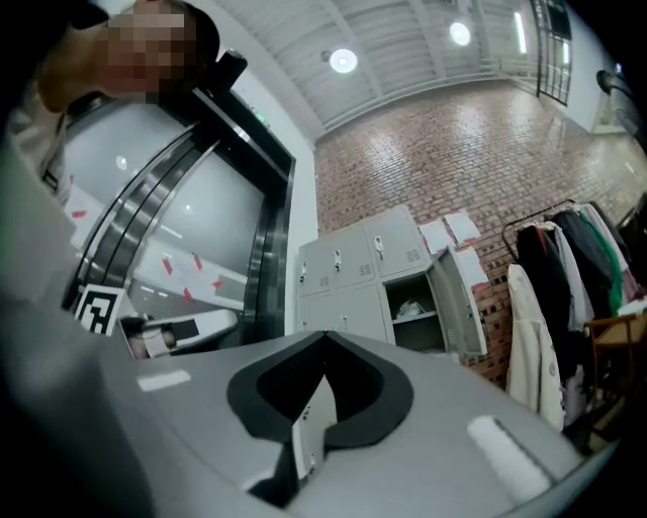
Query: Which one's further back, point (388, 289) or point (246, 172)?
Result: point (246, 172)
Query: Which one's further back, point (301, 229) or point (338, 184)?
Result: point (338, 184)
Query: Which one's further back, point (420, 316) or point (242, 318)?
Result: point (242, 318)
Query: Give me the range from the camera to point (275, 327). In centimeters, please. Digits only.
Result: 84.1
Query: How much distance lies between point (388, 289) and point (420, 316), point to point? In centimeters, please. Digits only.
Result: 25.3
